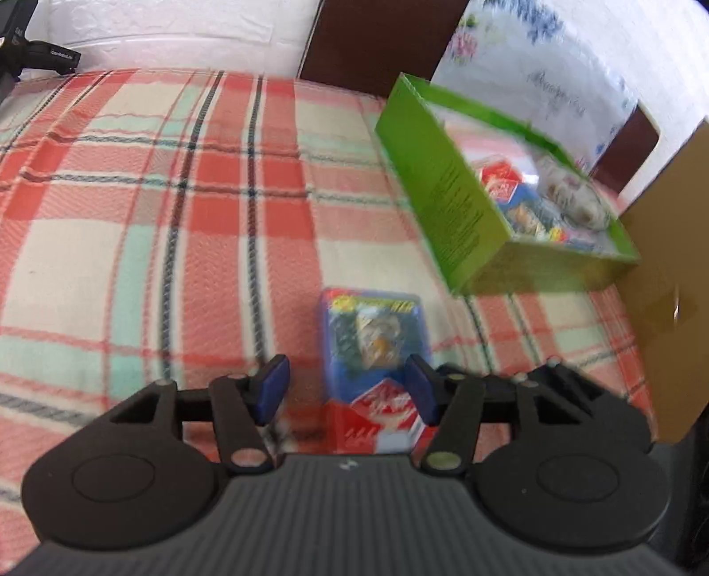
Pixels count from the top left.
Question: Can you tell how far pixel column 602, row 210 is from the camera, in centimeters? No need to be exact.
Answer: 29 cm.

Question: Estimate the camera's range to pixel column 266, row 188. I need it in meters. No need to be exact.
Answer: 0.22 m.

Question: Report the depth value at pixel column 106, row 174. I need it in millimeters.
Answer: 181 mm.

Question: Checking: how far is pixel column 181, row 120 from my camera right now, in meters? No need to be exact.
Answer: 0.24 m.

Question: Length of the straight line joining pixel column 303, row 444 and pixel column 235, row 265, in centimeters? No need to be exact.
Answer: 10 cm.

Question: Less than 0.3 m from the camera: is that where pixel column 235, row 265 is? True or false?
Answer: True.

